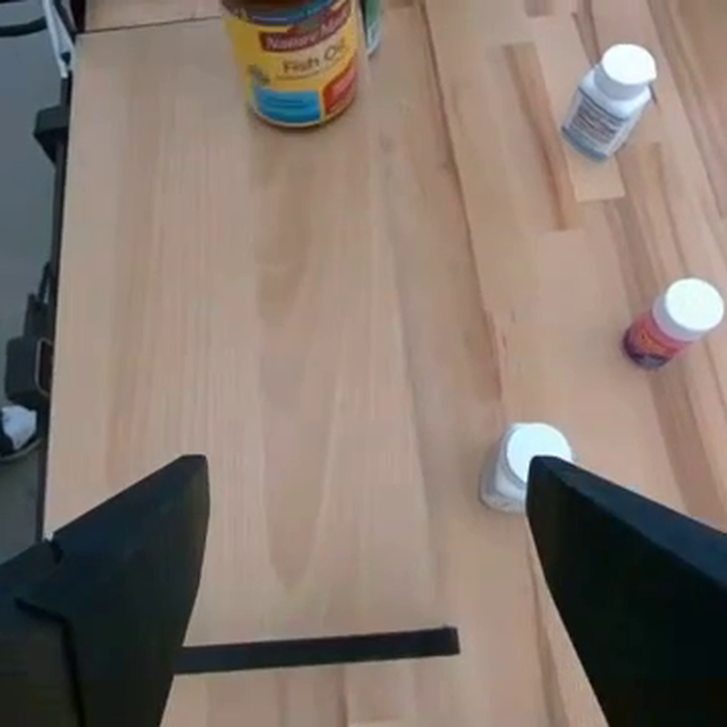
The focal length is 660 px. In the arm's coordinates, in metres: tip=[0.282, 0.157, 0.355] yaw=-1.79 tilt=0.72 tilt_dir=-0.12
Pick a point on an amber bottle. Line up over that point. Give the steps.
Amber bottle: at (301, 59)
Where the gripper would land: (377, 566)
Error right in the image ≈ -0.034 m
Error up in the image ≈ 0.257 m
Image right, in the arm's axes = (cos(yaw), sin(yaw)) = (cos(-1.79), sin(-1.79)) = (-0.217, -0.976)
Image up, in the arm's axes = (-sin(yaw), cos(yaw)) = (0.976, -0.217)
Move = error right * image right + error up * image up = -0.034 * (-0.217, -0.976) + 0.257 * (0.976, -0.217) = (0.258, -0.023) m
New position = tip + move = (0.282, 0.157) + (0.258, -0.023) = (0.540, 0.134) m
Distance to move = sqrt(0.258^2 + (-0.023)^2) = 0.259 m
Lined up before moving (within 0.02 m)? 0.259 >= 0.02, so no
